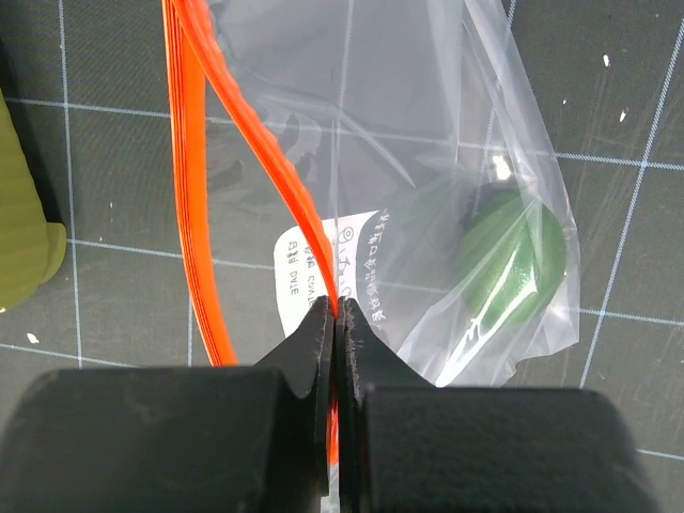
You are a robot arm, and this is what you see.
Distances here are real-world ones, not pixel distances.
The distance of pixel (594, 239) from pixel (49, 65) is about 42.1 centimeters.
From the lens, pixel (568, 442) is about 3.1 centimeters away.
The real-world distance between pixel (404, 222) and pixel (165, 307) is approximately 20.9 centimeters.
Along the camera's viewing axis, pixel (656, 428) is 32.1 centimeters out.
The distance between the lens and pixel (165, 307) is 34.9 centimeters.
